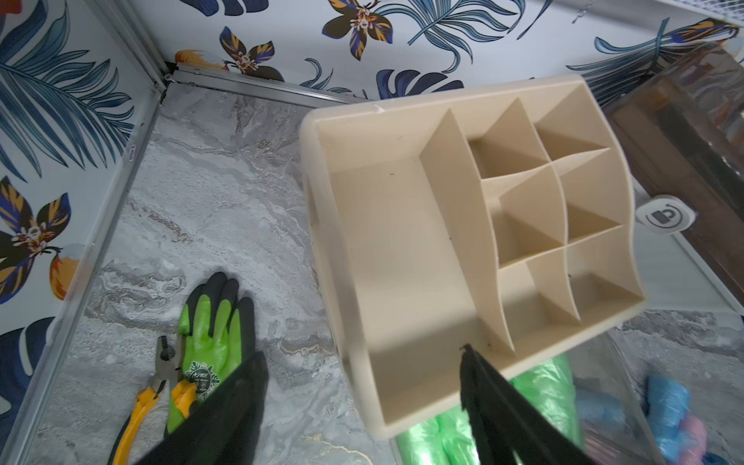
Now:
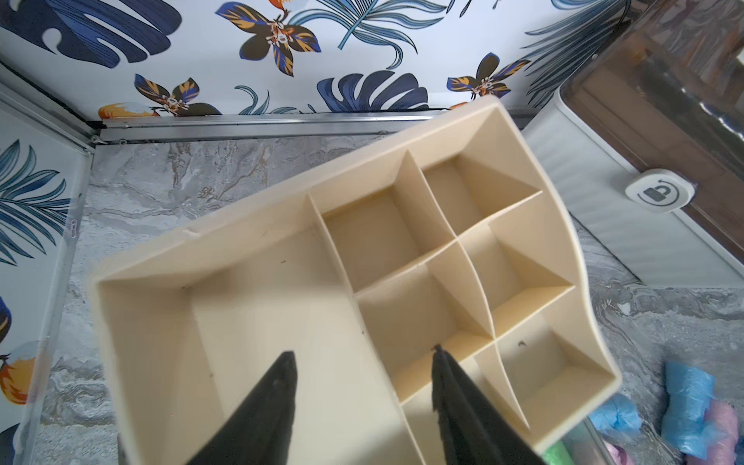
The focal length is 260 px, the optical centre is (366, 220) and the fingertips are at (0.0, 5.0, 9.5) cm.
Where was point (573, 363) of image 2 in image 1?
[607, 298]
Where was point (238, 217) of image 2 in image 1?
[405, 108]
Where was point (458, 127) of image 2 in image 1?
[551, 92]
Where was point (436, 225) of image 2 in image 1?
[530, 157]
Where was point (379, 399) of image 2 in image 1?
[459, 289]
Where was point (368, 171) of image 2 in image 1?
[485, 106]
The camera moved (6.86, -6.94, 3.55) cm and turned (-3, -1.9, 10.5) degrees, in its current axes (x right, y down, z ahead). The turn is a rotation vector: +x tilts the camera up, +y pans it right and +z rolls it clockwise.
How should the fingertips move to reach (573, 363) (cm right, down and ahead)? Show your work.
In image 1: (607, 298)
Lens distortion: small
Without the rotation = (607, 298) rotated by (3, 1.9, -10.5) degrees = (630, 239)
Parallax in y = 239 − 363 = -124 px
Pixels from centre = 239 − 220 = 19 px
Depth = (focal length × move down − pixels from centre × move ahead) / parallax = (260 × (-6.94) − 19 × 3.55) / (-124) = (-1804.4 − 67.45) / (-124) = -1871.85 / (-124) = 15.1 cm
Right of the camera ≈ 12.1 cm
Down from the camera ≈ 7.8 cm
From the fingertips = (right, down, depth) − fingertips = (12.1, 7.8, 15.1) − (0.0, 5.0, 9.5) = (12.1, 2.8, 5.6) cm
Would closing now pinch that exact spot? no
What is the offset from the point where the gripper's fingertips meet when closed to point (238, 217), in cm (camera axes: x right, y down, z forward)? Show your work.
In image 1: (405, 108)
Lens distortion: small
Without the rotation = (405, 108) rotated by (3, 1.9, -10.5) degrees = (392, 85)
Parallax in x = 392 − 238 = 154 px
Pixels from centre = 392 − 366 = 26 px
Depth = (focal length × move right − pixels from centre × move ahead) / parallax = (260 × 6.86 − 26 × 3.55) / 154 = (1783.6 − 92.3) / 154 = 1691.3 / 154 = 11.0 cm
Right of the camera = (x − centre x) × depth / focal length = (238 − 366) × 11.0 / 260 = -5.4 cm
Down from the camera = (y − centre y) × depth / focal length = (217 − 220) × 11.0 / 260 = -0.1 cm
From the fingertips = (right, down, depth) − fingertips = (-5.4, -0.1, 11.0) − (0.0, 5.0, 9.5) = (-5.4, -5.1, 1.5) cm
Would closing now pinch that exact spot? no
